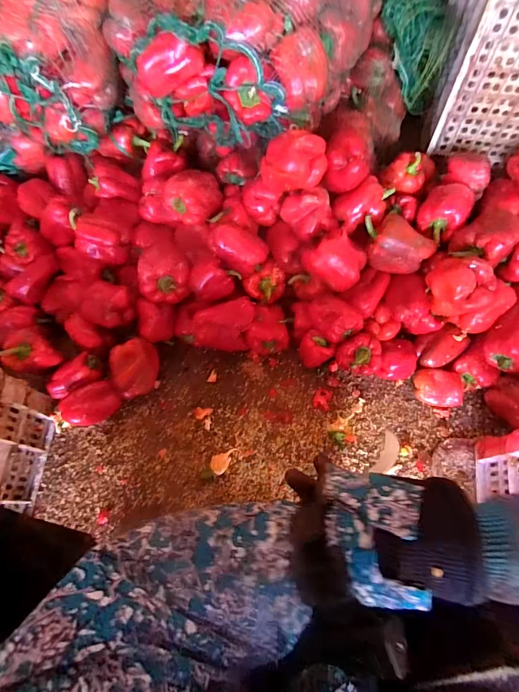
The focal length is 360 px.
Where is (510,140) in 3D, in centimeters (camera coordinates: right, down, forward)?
(51.9, -41.8, 77.0)

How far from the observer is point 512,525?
0.192 metres

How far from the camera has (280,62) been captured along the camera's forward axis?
0.629 metres

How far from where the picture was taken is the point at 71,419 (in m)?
0.732

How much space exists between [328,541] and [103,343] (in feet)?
2.282

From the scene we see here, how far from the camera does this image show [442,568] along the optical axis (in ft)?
0.628

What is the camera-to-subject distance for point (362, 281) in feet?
2.409

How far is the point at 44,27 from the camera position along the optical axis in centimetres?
65.4

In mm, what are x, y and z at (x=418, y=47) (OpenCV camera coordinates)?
(323, -596, 772)

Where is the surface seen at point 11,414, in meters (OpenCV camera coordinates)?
(-0.447, 0.127, 0.657)

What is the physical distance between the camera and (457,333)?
720 millimetres

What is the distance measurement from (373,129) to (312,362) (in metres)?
0.514

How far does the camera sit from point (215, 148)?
2.767 feet

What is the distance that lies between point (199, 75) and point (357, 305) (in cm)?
48.1

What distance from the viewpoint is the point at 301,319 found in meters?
0.763

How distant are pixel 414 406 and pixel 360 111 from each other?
63.0 centimetres

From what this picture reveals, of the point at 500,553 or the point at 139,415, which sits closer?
the point at 500,553

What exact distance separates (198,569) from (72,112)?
0.820m

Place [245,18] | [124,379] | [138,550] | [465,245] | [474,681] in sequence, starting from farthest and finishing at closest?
1. [124,379]
2. [465,245]
3. [245,18]
4. [474,681]
5. [138,550]

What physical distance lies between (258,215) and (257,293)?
0.155m

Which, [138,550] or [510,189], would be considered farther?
[510,189]

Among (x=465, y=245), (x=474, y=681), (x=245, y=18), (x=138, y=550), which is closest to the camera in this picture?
(x=138, y=550)
